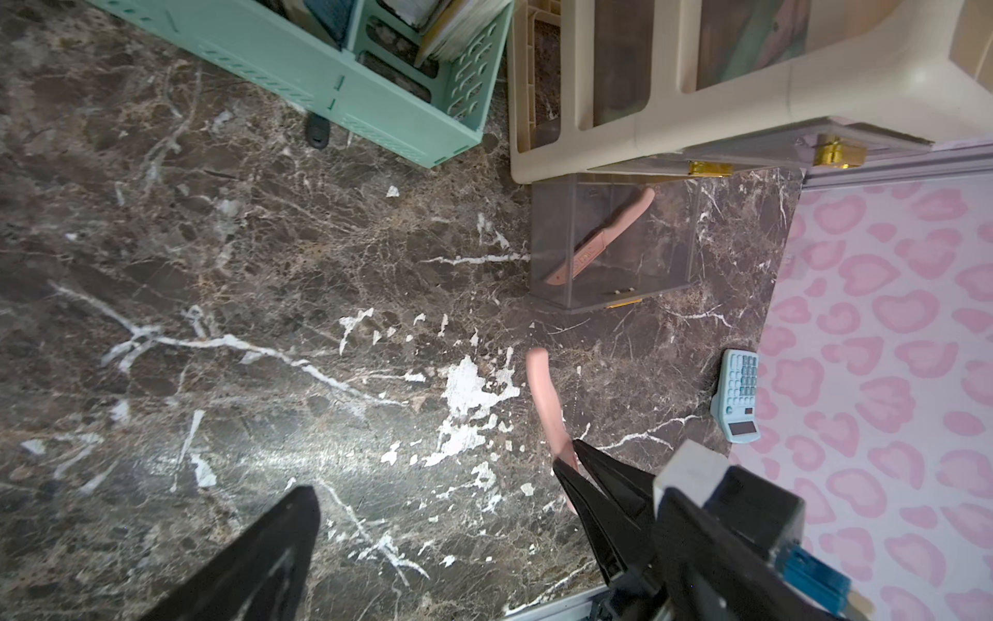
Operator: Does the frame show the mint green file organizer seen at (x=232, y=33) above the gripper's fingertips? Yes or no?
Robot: yes
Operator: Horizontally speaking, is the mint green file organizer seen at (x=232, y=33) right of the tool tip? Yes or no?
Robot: no
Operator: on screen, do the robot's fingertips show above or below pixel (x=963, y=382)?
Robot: below
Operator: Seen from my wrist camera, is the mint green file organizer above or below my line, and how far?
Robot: up by 12.6 cm
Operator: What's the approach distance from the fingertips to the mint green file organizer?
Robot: 15.4 cm
